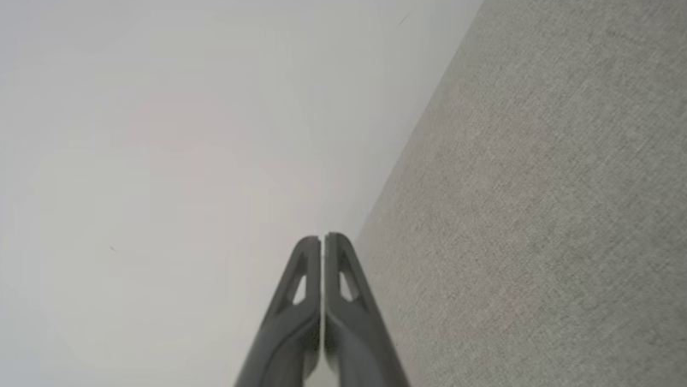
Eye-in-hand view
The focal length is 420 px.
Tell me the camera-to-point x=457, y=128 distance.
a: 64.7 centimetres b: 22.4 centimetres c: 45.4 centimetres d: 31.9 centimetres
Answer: d: 31.9 centimetres
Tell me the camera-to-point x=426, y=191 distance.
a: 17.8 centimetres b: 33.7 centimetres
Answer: b: 33.7 centimetres
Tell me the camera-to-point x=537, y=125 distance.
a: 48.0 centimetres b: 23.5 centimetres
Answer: b: 23.5 centimetres
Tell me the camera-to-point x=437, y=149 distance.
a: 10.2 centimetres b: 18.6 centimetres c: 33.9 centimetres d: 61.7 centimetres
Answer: c: 33.9 centimetres
